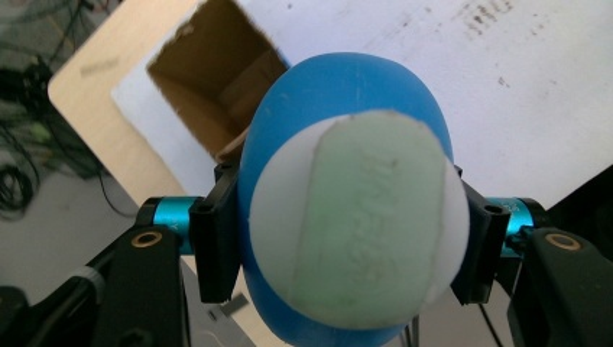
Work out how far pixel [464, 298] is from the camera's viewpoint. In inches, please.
3.4in

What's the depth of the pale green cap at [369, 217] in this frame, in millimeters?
61mm

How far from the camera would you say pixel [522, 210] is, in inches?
3.4in

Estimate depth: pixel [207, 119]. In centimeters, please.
32.1cm

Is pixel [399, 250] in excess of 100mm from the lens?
No

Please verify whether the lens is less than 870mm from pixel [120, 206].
No

